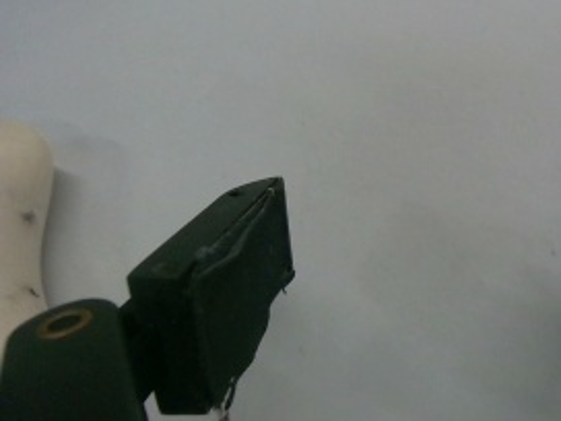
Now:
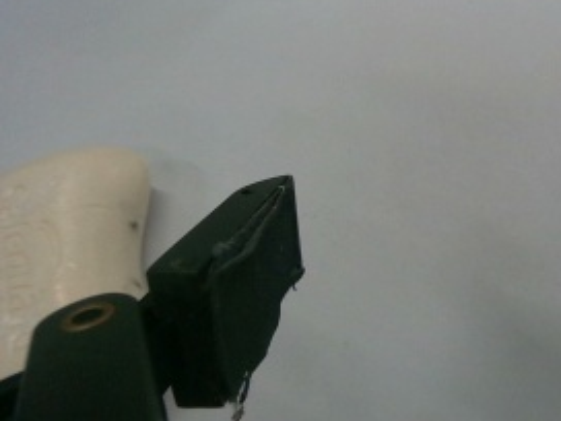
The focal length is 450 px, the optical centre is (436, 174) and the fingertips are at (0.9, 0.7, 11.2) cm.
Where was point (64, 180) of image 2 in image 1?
out of view
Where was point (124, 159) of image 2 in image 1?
[18, 137]
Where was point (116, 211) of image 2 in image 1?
[6, 201]
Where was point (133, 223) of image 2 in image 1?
[27, 215]
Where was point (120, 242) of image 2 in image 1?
[10, 238]
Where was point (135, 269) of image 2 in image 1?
[30, 271]
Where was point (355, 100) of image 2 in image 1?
[309, 66]
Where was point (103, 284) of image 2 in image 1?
out of view
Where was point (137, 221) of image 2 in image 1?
[33, 212]
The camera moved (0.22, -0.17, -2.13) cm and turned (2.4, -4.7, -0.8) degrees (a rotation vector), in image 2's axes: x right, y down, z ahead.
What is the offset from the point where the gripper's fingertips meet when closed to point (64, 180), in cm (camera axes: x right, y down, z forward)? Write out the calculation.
Match in image 1: out of view, so can't triangulate
Depth by eye ~ 13.4 cm
Right of the camera = (x - centre x) * depth / focal length = (64 - 436) * 13.4 / 450 = -11.1 cm
Down from the camera = (y - centre y) * depth / focal length = (180 - 174) * 13.4 / 450 = 0.2 cm
From the fingertips = (right, down, depth) - fingertips = (-11.1, 0.2, 13.4) - (0.9, 0.7, 11.2) = (-12.0, -0.5, 2.2) cm
Is that point where the fingertips would close? no
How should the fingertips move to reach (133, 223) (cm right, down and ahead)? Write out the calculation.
Match in image 1: (27, 215)
Lens distortion: small
Corrected for the turn = (27, 215) rotated by (-2.4, 4.7, 0.8) degrees = (88, 226)
Parallax in x = 88 - 133 = -45 px
Pixels from centre = 88 - 436 = -348 px
Depth = (focal length * move right - pixels from centre * move ahead) / parallax = (450 * 0.22 - (-348) * (-2.13)) / (-45) = (99 - 741.24) / (-45) = -642.24 / (-45) = 14.3 cm
Right of the camera = (x - centre x) * depth / focal length = (133 - 436) * 14.3 / 450 = -9.6 cm
Down from the camera = (y - centre y) * depth / focal length = (223 - 174) * 14.3 / 450 = 1.6 cm
From the fingertips = (right, down, depth) - fingertips = (-9.6, 1.6, 14.3) - (0.9, 0.7, 11.2) = (-10.5, 0.9, 3.1) cm
Is that point where the fingertips would close? no
